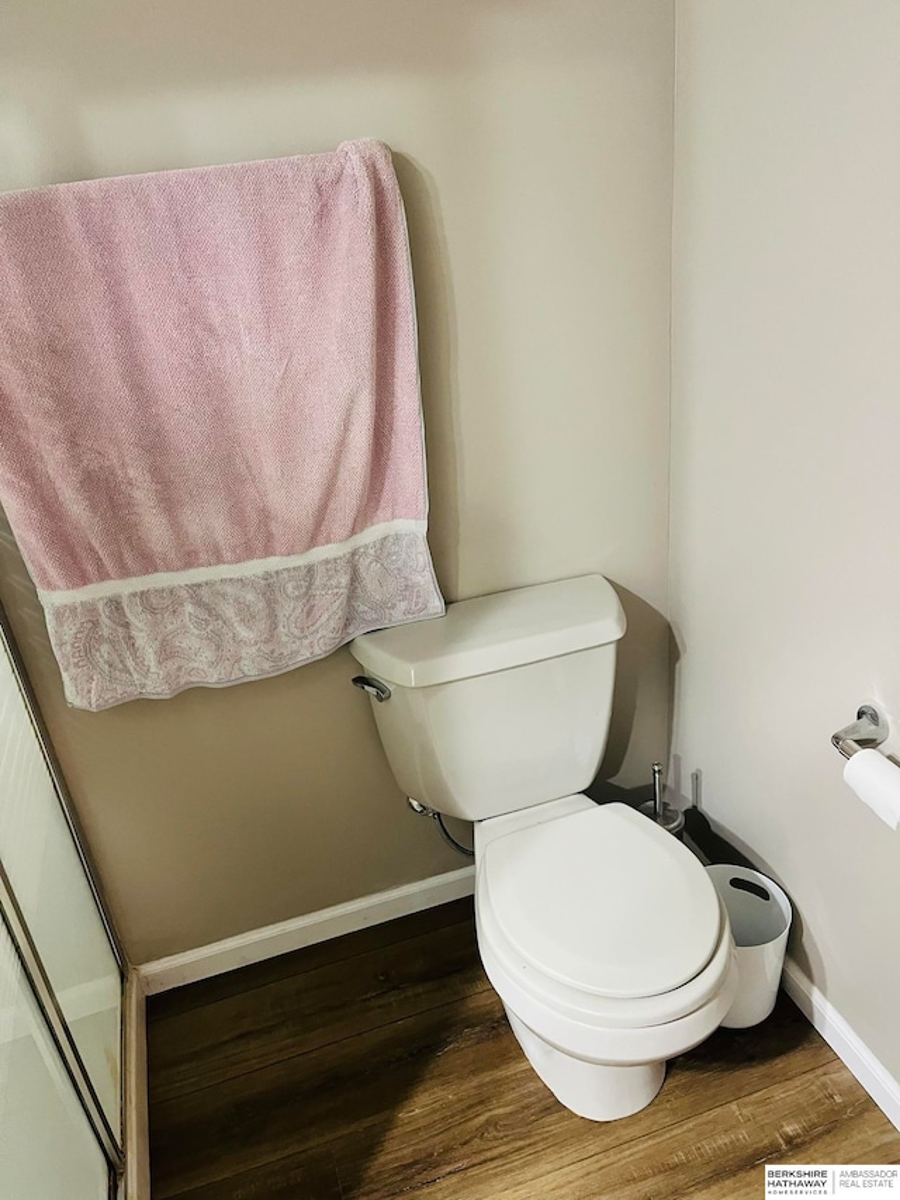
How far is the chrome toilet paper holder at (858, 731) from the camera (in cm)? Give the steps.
Edges: (883, 714), (842, 756)
Physical span ≈ 8.6 cm
Span in pixels = √((883 − 842)² + (756 − 714)²) = 59 px
Focal length ≈ 920 px
Distance = focal length × physical span ÷ span in pixels = 920 × 8.6 ÷ 59 = 134.1 cm
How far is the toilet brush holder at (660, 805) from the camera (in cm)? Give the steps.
Edges: (651, 765), (682, 835)
Physical span ≈ 15.8 cm
Span in pixels = √((682 − 651)² + (835 − 765)²) = 77 px
Distance = focal length × physical span ÷ span in pixels = 920 × 15.8 ÷ 77 = 188.8 cm
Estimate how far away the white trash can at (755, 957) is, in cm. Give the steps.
Edges: (738, 866), (752, 1027)
Physical span ≈ 29.9 cm
Span in pixels = √((752 − 738)² + (1027 − 866)²) = 162 px
Distance = focal length × physical span ÷ span in pixels = 920 × 29.9 ÷ 162 = 169.8 cm
